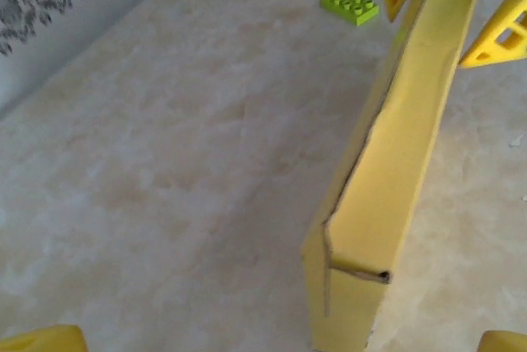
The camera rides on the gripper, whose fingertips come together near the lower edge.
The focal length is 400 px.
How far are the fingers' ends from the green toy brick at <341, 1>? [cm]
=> 44 centimeters
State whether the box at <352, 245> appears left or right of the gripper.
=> right
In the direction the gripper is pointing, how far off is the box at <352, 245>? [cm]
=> 5 centimeters
